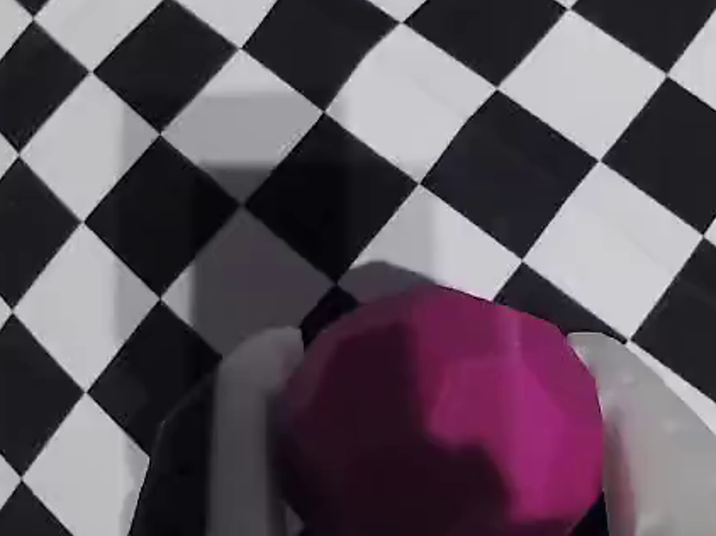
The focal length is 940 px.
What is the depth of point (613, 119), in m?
0.148
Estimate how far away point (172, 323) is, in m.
0.140
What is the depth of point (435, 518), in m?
0.084
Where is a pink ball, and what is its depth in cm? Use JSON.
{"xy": [440, 413], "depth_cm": 8.4}
